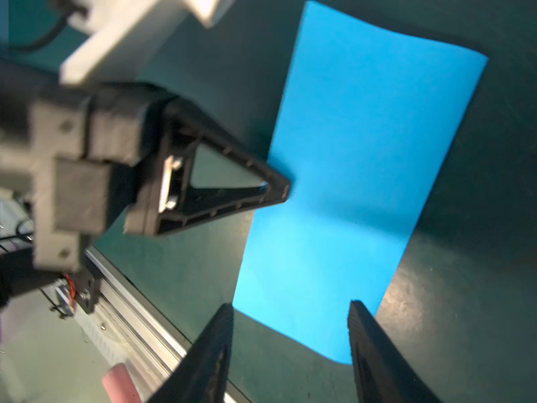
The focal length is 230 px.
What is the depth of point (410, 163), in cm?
13.8
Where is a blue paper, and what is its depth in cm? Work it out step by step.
Location: (379, 91)
Edges: (301, 343), (396, 33)
Size in the image = sqrt((396 - 301)^2 + (343 - 33)^2) = 324 px
Real size: about 20.6 cm
Distance from the camera = focal length * real size / size in the image = 230 * 20.6 / 324 = 14.6 cm
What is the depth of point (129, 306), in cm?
30.5
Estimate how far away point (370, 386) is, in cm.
7.7
